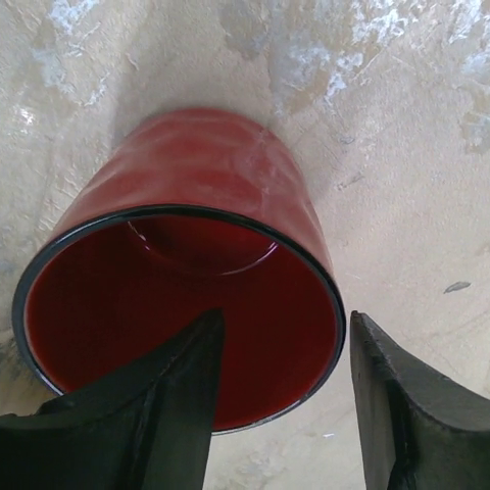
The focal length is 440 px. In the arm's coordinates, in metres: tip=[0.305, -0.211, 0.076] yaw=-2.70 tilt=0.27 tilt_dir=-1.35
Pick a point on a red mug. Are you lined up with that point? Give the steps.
Red mug: pixel (187, 235)
Going straight down, the gripper lands at: (283, 224)
Error right in the picture ≈ -0.042 m
Error up in the picture ≈ 0.000 m
Picture right, in the arm's axes = (cos(yaw), sin(yaw)) = (cos(-2.70), sin(-2.70)) = (-0.904, -0.427)
Picture up, in the arm's axes = (-sin(yaw), cos(yaw)) = (0.427, -0.904)
Move = error right × picture right + error up × picture up = -0.042 × (-0.904, -0.427) + 0.000 × (0.427, -0.904) = (0.038, 0.018) m
Goal = tip + move = (0.305, -0.211) + (0.038, 0.018) = (0.343, -0.193) m
Length of the move = √(0.038² + 0.018²) = 0.042 m
Lined up (within 0.02 m)? 0.042 ≥ 0.02, so no
